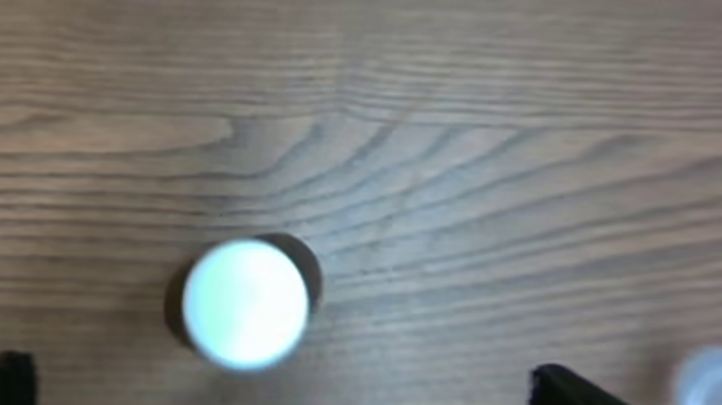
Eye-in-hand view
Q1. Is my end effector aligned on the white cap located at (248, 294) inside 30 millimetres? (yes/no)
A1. yes

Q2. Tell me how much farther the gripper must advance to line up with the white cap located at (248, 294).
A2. About 1.6 inches along the axis.

